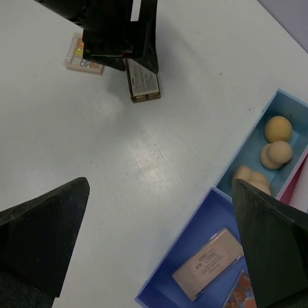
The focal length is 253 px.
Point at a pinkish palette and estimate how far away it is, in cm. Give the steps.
Pixel: (209, 263)
Opposite edges: (181, 288), (235, 239)
Size in the image = √((235 - 181)² + (288 - 239)²) = 73 px
True size ≈ 10.4 cm
Distance = focal length · true size / size in the image = 253 · 10.4 / 73 = 36.0 cm
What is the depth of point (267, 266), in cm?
9.7
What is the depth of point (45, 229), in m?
0.10
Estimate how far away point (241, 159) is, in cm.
39.7
